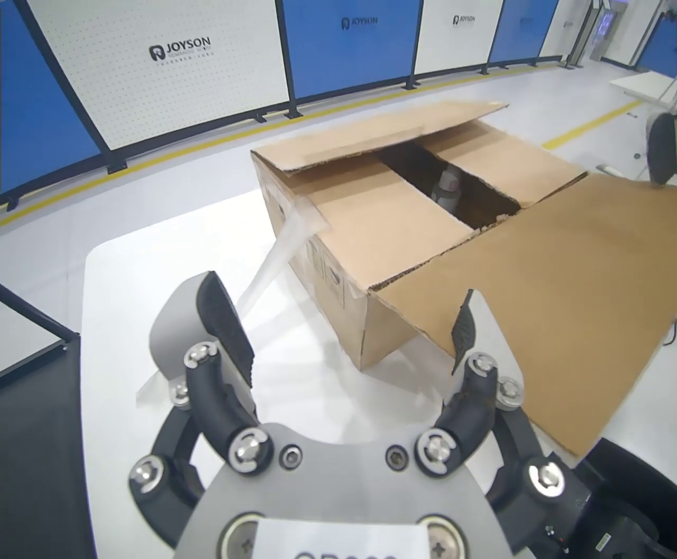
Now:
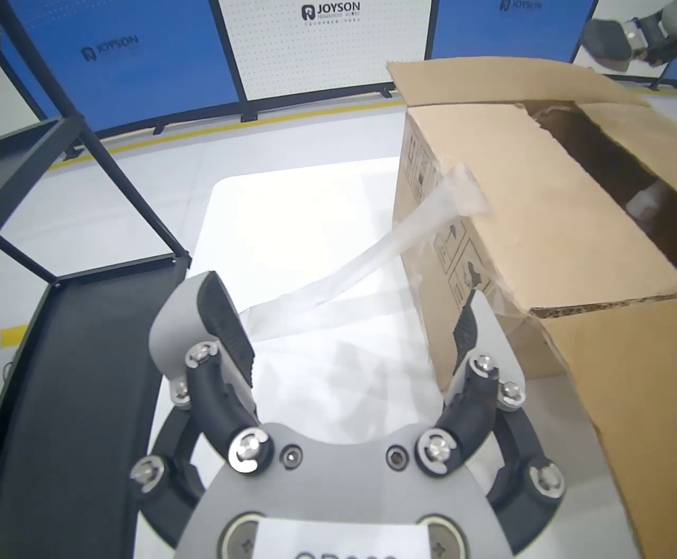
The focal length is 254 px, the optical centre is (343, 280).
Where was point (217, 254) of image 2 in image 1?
[112, 325]
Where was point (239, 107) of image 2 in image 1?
[102, 159]
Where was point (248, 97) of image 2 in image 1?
[111, 147]
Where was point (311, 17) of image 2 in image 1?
[161, 57]
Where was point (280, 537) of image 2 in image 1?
on the gripper
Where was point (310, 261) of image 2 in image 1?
hidden
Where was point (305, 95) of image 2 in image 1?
[177, 133]
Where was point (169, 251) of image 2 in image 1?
[57, 339]
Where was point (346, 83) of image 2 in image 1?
[216, 115]
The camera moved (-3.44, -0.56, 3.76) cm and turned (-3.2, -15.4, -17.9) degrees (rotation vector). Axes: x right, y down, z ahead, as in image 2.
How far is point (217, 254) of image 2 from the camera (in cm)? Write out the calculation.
In image 1: (112, 325)
Lens distortion: too large to triangulate
Estimated depth: about 36.3 cm
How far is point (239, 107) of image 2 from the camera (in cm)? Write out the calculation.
In image 1: (102, 159)
Lens distortion: too large to triangulate
Estimated depth: about 196.7 cm
